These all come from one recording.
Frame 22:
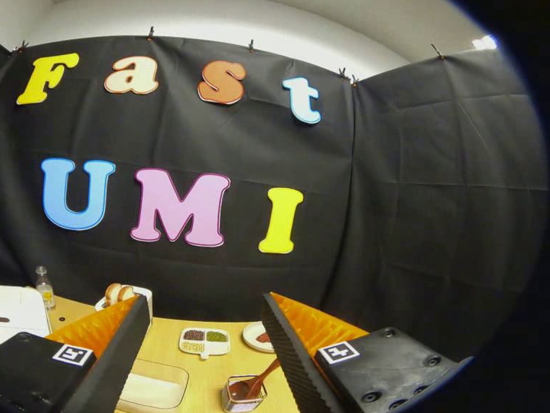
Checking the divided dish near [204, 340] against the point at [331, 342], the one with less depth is the point at [331, 342].
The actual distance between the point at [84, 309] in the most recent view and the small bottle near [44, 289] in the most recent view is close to 18 cm.
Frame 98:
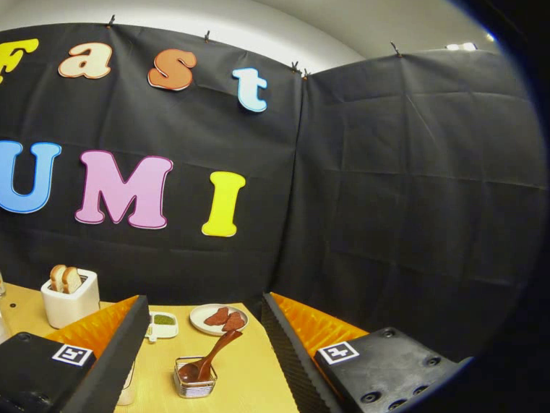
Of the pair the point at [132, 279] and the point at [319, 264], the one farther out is the point at [319, 264].
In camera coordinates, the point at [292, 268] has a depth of 109 cm.
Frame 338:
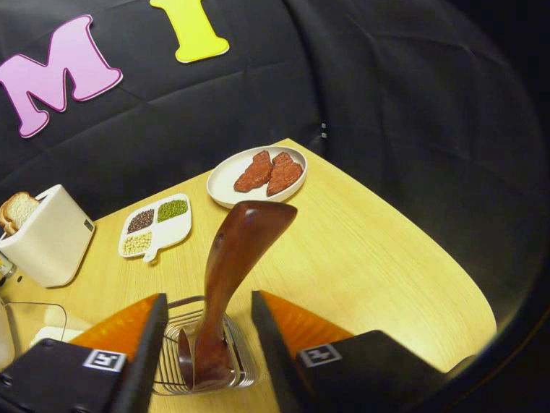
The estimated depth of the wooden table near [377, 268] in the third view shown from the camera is 24 cm.
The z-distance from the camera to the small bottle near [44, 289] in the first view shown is 42 cm.
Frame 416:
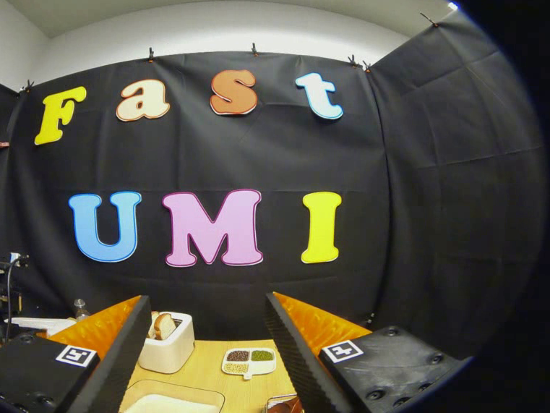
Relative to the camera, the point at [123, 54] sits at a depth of 78 cm.
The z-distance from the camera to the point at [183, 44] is 85 cm.
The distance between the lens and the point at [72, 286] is 65 cm.
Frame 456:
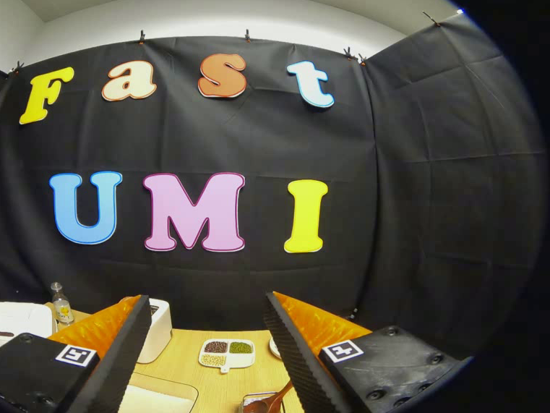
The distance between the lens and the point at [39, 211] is 56 cm.
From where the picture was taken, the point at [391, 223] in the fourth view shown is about 95 cm away.
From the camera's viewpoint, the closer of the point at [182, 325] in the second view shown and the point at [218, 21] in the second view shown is the point at [182, 325] in the second view shown.
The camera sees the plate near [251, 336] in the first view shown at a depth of 66 cm.
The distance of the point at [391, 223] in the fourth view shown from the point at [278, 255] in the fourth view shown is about 54 cm.
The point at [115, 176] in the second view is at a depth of 67 cm.
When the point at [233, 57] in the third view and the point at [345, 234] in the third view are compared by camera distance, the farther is the point at [233, 57] in the third view.
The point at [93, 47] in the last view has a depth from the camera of 58 cm.
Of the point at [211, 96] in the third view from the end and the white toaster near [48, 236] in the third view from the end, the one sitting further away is the point at [211, 96] in the third view from the end.
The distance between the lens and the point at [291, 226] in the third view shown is 33 cm.
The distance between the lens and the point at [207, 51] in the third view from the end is 47 cm.
